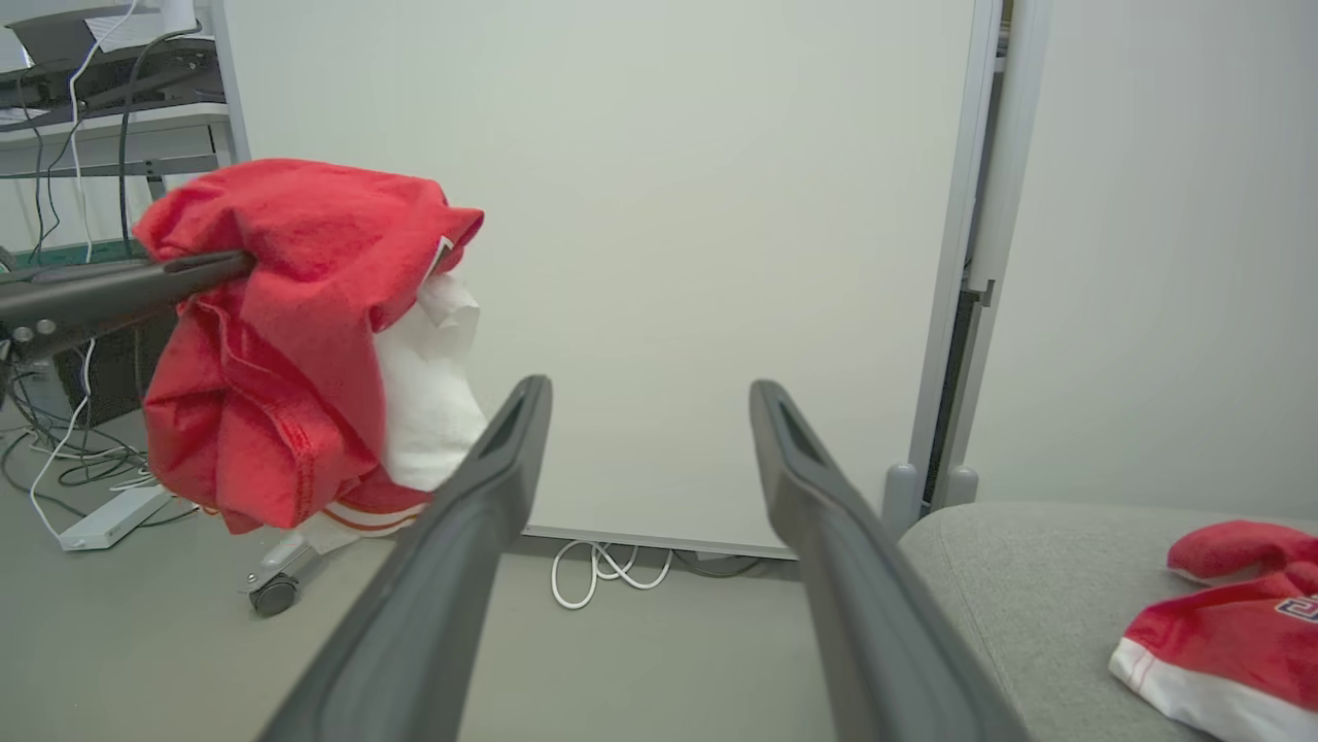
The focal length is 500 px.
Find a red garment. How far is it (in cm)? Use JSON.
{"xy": [268, 395], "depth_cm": 19.3}
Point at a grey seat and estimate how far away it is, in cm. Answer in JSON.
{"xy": [1041, 570], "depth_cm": 34.8}
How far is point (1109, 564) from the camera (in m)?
0.340
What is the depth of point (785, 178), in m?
0.612
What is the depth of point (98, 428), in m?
1.397
